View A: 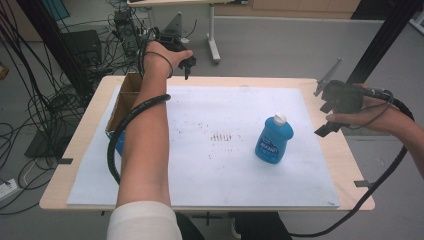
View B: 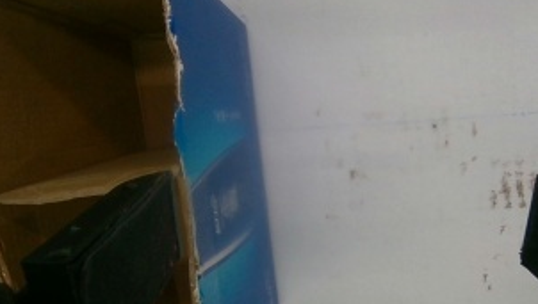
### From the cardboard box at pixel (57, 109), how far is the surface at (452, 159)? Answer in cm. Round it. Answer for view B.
28 centimeters

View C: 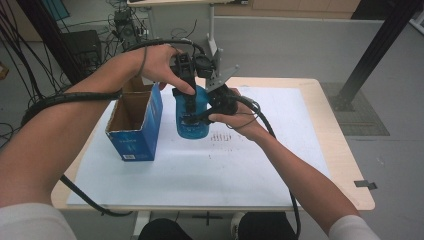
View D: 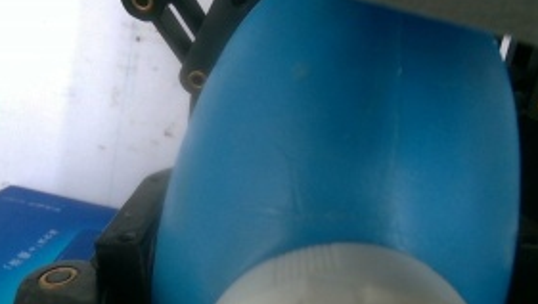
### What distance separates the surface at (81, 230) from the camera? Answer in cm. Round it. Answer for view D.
31 centimeters

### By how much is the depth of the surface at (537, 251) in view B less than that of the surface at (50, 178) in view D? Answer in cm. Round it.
27 centimeters

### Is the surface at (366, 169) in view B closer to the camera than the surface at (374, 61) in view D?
No

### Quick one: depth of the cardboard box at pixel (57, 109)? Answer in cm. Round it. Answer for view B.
24 centimeters

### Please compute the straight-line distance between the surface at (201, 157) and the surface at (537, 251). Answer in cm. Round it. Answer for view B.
14 centimeters

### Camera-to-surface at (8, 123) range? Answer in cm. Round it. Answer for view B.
21 centimeters

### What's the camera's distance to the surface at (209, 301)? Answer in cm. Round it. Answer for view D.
7 centimeters

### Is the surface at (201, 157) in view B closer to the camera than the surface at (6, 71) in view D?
Yes

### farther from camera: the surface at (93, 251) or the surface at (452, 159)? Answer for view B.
The surface at (452, 159)

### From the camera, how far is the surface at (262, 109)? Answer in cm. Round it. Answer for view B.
32 centimeters

